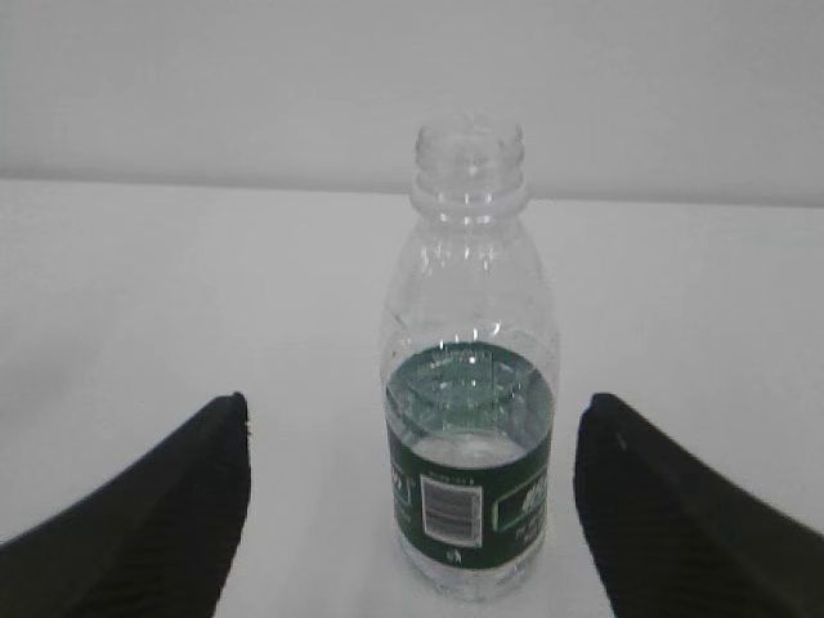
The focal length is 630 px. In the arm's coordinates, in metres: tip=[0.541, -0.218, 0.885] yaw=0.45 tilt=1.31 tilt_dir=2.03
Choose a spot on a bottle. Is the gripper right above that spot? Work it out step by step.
Bottle: pixel (505, 380)
Where the gripper would land: below the picture
Gap right in the picture ≈ 0.031 m
Gap up in the picture ≈ 0.057 m
Picture right, in the arm's axes = (cos(yaw), sin(yaw)) = (cos(0.45), sin(0.45)) = (0.900, 0.435)
Picture up, in the arm's axes = (-sin(yaw), cos(yaw)) = (-0.435, 0.900)
Move = gap right × picture right + gap up × picture up = 0.031 × (0.900, 0.435) + 0.057 × (-0.435, 0.900) = (0.003, 0.065) m
Goal = tip + move = (0.541, -0.218) + (0.003, 0.065) = (0.544, -0.153) m
Distance to move = √(0.003² + 0.065²) = 0.065 m
Lined up (within 0.02 m)? 0.065 ≥ 0.02, so no
